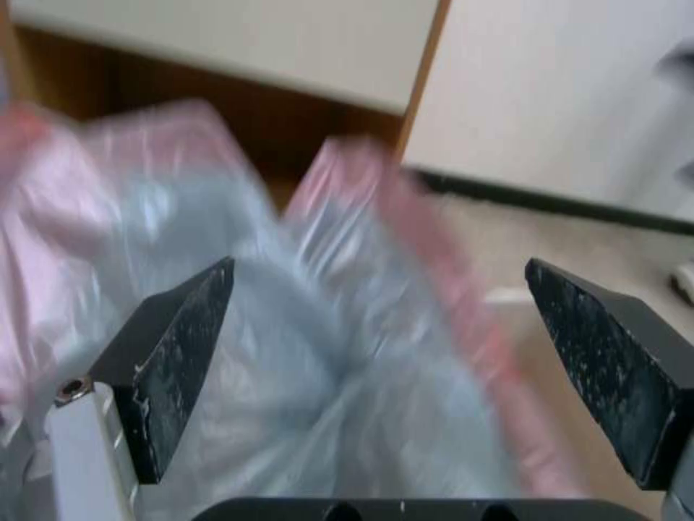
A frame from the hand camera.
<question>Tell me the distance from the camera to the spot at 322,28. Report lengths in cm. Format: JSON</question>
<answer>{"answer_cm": 34.3}</answer>
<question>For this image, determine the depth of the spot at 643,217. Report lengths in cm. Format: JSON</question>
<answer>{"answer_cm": 122.2}</answer>
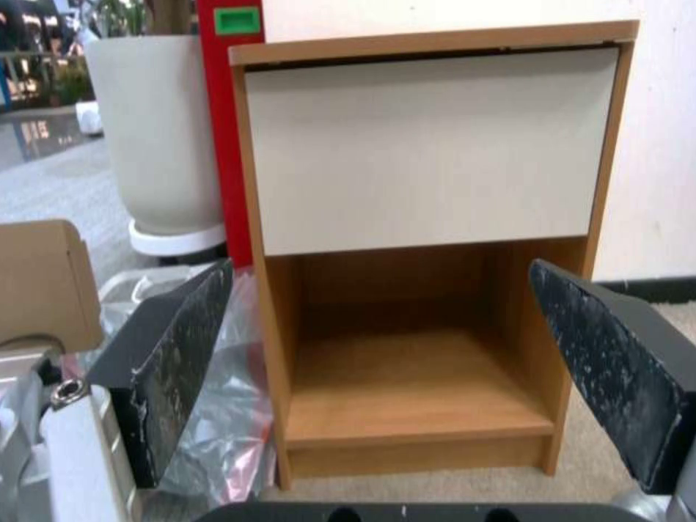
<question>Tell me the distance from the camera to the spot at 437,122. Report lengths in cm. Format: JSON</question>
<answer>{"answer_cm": 36.0}</answer>
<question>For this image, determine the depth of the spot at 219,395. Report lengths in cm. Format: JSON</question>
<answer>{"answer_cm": 44.0}</answer>
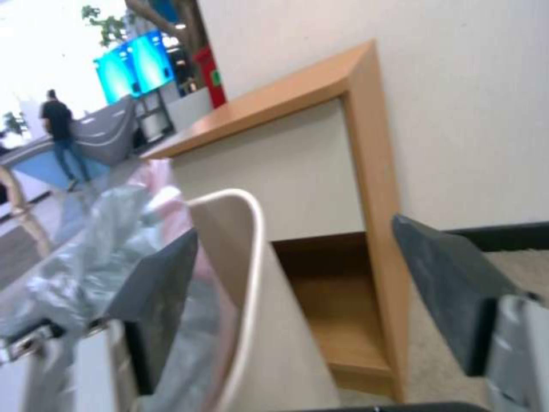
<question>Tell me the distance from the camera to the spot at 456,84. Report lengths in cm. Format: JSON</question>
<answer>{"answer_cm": 59.8}</answer>
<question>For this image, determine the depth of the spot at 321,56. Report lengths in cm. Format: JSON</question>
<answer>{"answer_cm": 67.8}</answer>
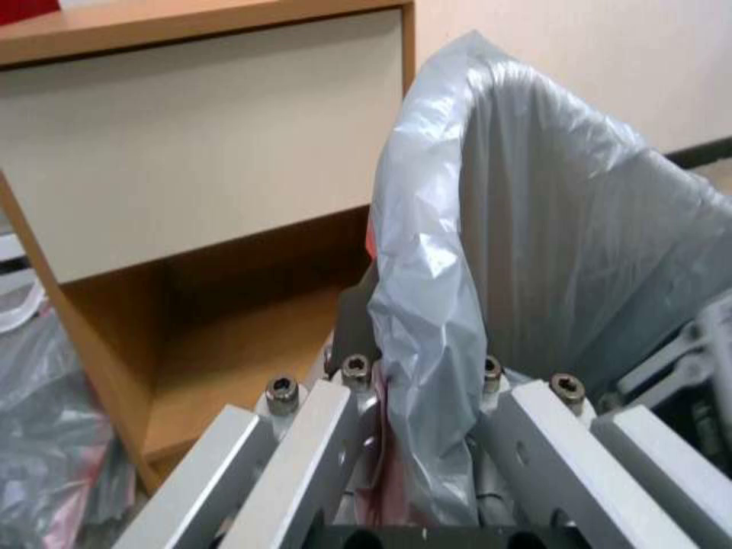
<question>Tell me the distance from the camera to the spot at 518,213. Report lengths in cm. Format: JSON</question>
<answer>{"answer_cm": 14.8}</answer>
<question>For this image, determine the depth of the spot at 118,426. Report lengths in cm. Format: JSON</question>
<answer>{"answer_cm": 44.1}</answer>
